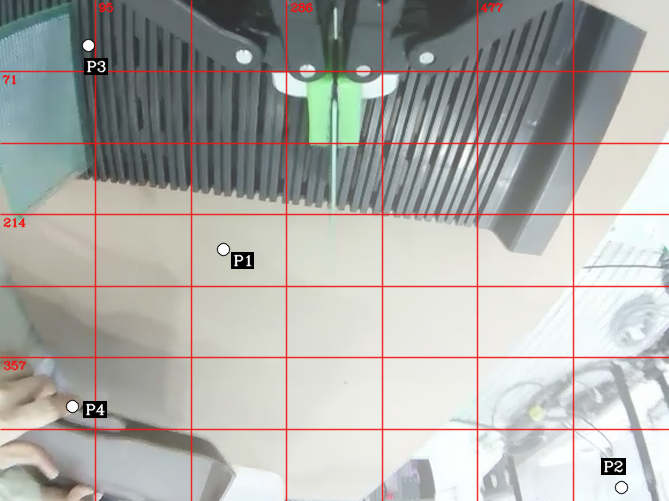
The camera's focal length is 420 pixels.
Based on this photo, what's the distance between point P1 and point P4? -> Close to 0.188 metres.
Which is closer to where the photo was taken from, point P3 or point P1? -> Point P3 is nearer the lens.
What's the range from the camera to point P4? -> I'd estimate 0.269 metres.
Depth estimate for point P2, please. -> 0.767 metres from the camera.
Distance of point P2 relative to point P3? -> About 1.310 metres.
